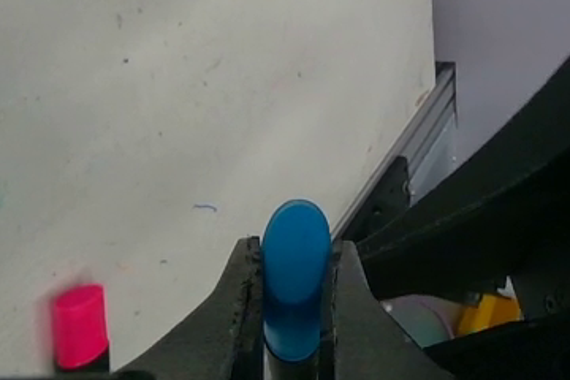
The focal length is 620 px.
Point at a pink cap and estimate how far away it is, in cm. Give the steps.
Location: (78, 309)
Edges: (53, 328), (105, 324)
Span in pixels = √((105 − 53)² + (328 − 324)²) = 52 px
True span ≈ 2.3 cm
Distance = focal length × true span / span in pixels = 620 × 2.3 / 52 = 27.4 cm
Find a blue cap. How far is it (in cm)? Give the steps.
Location: (295, 241)
Edges: (296, 200), (296, 360)
Span in pixels = 360 − 200 = 160 px
True span ≈ 3.4 cm
Distance = focal length × true span / span in pixels = 620 × 3.4 / 160 = 13.2 cm
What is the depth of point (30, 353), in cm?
28.4
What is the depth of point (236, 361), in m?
0.091
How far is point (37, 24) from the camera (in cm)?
26.4
